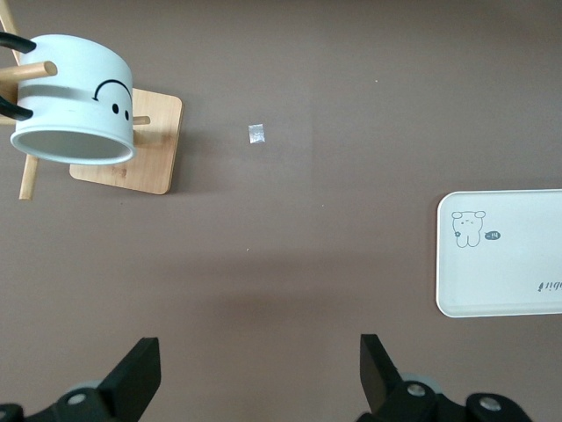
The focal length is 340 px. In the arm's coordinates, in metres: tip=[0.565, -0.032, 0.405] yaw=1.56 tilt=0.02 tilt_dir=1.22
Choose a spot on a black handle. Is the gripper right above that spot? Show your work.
Black handle: pixel (22, 43)
Going straight down, the gripper lands at: (273, 228)
Error right in the picture: about -0.186 m
Error up in the picture: about 0.189 m
Picture right, in the arm's axes = (cos(yaw), sin(yaw)) = (cos(1.56), sin(1.56)) = (0.011, 1.000)
Picture up, in the arm's axes = (-sin(yaw), cos(yaw)) = (-1.000, 0.011)
Move = error right * picture right + error up * picture up = -0.186 * (0.011, 1.000) + 0.189 * (-1.000, 0.011) = (-0.191, -0.184) m
Target = tip + move = (0.565, -0.032) + (-0.191, -0.184) = (0.374, -0.216) m
Distance to move = sqrt((-0.191)^2 + (-0.184)^2) = 0.265 m
Lined up (within 0.02 m)? 0.265 >= 0.02, so no
